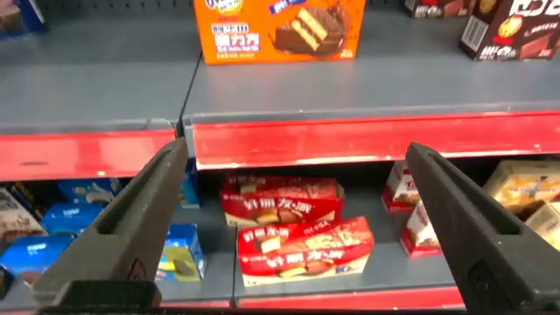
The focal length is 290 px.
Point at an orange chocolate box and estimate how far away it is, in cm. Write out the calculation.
Location: (296, 252)
Opposite edges: (239, 257), (373, 243)
Apparent size = √((373 − 239)² + (257 − 243)²) = 135 px
True size ≈ 21.1 cm
Depth = focal length × true size / apparent size = 290 × 21.1 / 135 = 45.3 cm
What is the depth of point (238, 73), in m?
0.28
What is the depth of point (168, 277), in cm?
49.5
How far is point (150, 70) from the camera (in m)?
0.29
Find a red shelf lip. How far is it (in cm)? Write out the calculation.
Location: (333, 140)
Opposite edges: (376, 117), (377, 160)
Apparent size = √((377 − 376)² + (160 − 117)²) = 43 px
True size ≈ 3.5 cm
Depth = focal length × true size / apparent size = 290 × 3.5 / 43 = 23.6 cm
